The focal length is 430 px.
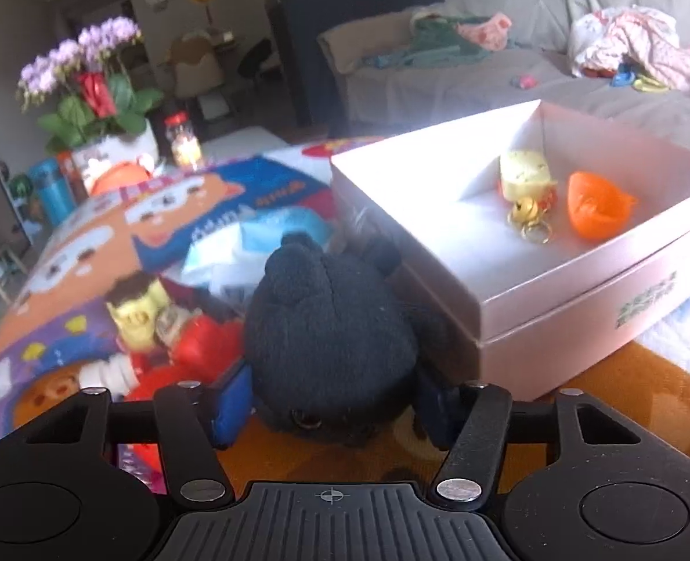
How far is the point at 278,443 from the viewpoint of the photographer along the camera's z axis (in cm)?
19.1

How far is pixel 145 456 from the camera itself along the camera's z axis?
16.5 centimetres

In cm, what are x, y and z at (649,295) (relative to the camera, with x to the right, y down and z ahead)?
(14.5, 0.9, 17.0)

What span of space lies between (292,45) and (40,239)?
6.451 feet

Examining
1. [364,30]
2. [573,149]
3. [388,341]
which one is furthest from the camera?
[364,30]

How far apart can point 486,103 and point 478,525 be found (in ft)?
3.63

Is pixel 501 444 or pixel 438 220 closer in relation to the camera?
pixel 501 444

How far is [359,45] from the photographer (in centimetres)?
178.3

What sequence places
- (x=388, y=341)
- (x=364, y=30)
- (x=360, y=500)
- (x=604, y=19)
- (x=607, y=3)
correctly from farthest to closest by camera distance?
(x=364, y=30)
(x=607, y=3)
(x=604, y=19)
(x=388, y=341)
(x=360, y=500)

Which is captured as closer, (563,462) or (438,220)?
(563,462)

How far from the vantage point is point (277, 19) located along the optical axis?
1.98 m

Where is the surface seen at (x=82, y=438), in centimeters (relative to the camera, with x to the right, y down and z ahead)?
(-5.1, 3.2, 6.9)

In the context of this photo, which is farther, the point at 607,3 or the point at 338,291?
the point at 607,3

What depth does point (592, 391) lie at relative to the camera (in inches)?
6.73

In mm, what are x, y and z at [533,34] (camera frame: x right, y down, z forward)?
(747, -945, 1380)

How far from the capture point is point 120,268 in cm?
35.7

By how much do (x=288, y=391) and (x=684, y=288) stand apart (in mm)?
212

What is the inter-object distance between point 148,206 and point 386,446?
399mm

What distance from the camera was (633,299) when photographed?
0.17 metres

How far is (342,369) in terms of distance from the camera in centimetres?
13.3

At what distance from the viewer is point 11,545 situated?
3.9cm

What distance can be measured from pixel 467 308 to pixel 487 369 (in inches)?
1.01

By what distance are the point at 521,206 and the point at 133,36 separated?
113.6 cm
